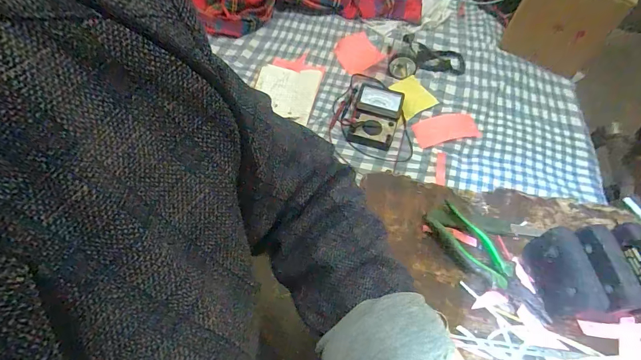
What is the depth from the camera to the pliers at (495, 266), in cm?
47.3
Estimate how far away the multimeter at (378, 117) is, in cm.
87.9
